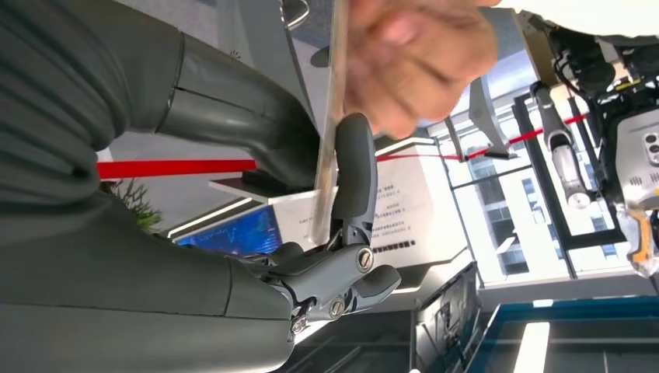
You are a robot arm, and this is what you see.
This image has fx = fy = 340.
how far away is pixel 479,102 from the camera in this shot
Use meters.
3.18 metres
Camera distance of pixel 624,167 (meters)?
1.38 metres
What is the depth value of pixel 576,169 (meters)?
1.47 metres
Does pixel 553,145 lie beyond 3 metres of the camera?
no
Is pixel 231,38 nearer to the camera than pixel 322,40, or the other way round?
pixel 231,38
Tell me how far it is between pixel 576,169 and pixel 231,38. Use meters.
1.53 metres
